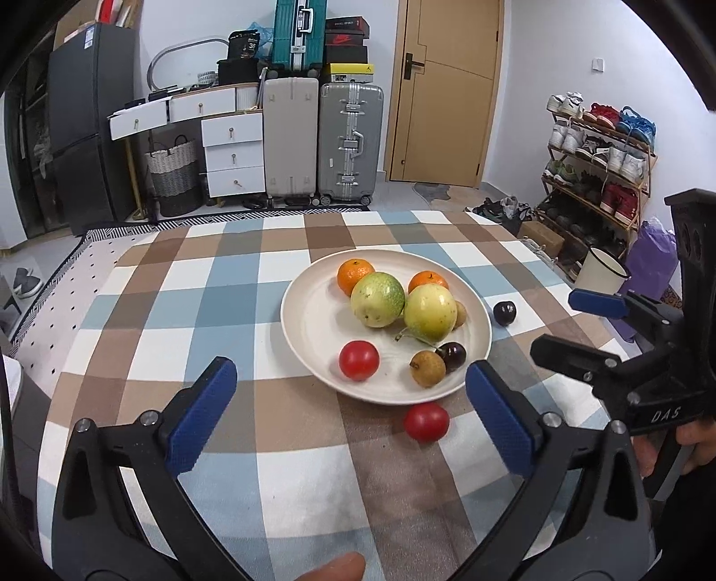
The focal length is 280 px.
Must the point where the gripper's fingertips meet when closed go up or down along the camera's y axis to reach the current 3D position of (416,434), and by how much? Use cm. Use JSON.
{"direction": "down", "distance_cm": 7.5}

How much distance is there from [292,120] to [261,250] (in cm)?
122.0

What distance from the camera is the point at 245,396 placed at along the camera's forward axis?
200 mm

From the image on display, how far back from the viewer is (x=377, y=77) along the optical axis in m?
1.595

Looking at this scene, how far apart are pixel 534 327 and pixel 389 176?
204.9 centimetres

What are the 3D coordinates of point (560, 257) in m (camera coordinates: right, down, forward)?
(1.262, -0.136, 1.289)

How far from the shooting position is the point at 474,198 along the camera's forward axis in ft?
6.844

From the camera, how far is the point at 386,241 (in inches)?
16.37

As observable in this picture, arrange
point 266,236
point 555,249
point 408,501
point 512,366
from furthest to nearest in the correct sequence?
point 555,249, point 266,236, point 512,366, point 408,501

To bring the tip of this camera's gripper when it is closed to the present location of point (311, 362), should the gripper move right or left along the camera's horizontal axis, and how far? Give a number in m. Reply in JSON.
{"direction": "left", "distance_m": 0.032}

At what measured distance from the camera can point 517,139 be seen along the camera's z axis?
1.734 metres

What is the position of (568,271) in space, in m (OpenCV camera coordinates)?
(1.226, -0.050, 1.186)

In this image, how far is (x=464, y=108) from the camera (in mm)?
1797

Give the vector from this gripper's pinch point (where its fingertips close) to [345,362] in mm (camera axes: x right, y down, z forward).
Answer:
(-4, 30, 80)

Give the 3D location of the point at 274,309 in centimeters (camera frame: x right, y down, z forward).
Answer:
(-8.1, 3.1, 28.5)

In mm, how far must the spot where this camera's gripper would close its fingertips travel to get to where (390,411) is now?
106

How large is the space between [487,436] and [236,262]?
1.146 feet

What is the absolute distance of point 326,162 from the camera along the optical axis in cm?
143.7

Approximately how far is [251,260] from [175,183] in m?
1.500

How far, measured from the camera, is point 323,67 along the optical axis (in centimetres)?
118.0

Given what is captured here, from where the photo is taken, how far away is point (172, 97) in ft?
3.369

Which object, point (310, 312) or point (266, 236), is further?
point (266, 236)

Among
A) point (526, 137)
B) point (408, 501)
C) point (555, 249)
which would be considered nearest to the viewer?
point (408, 501)

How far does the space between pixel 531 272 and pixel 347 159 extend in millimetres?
1279

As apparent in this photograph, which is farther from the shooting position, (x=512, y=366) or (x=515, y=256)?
(x=515, y=256)

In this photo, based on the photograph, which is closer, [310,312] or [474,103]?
[310,312]

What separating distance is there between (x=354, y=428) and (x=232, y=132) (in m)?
1.559
